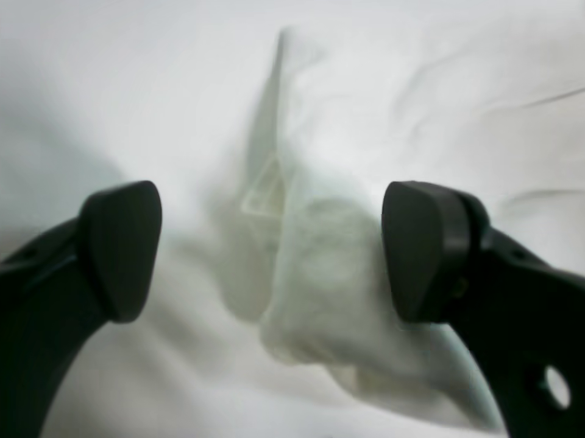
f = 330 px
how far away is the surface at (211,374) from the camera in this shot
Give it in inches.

5.8 inches

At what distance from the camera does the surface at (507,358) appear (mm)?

68 millimetres

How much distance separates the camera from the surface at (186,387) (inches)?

5.7 inches

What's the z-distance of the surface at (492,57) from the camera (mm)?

196 millimetres

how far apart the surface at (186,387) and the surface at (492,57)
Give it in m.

0.241 metres

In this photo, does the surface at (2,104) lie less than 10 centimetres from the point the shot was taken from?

No

